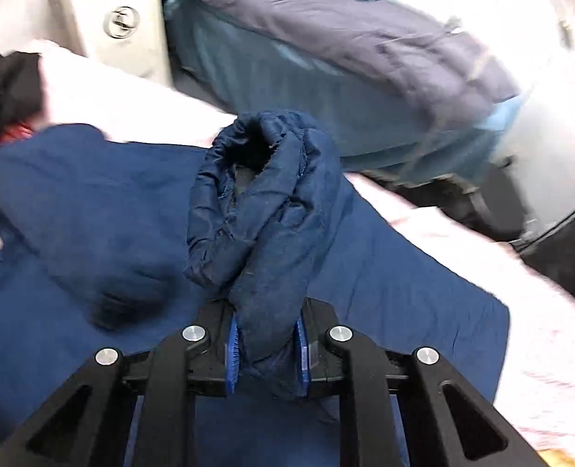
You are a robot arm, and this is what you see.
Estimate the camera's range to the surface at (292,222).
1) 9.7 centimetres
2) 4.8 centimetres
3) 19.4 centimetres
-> 1
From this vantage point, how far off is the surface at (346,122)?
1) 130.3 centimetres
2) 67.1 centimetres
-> 2
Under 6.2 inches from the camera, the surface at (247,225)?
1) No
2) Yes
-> 2
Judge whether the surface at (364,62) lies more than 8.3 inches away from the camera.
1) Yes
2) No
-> 1
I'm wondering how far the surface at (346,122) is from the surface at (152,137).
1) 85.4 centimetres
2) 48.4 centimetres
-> 2
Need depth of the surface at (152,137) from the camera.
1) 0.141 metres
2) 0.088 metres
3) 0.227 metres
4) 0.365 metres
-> 4
